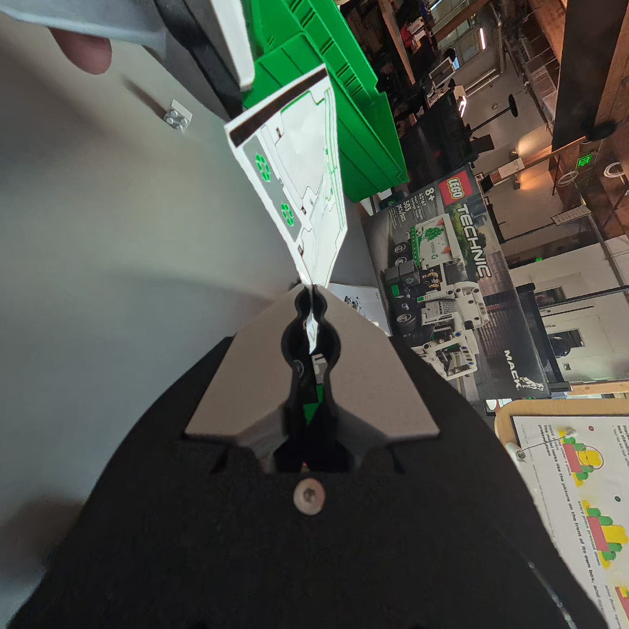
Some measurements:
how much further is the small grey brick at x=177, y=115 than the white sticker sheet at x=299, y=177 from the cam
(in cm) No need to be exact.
10

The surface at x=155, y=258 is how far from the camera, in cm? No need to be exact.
19

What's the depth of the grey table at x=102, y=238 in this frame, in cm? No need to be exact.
16

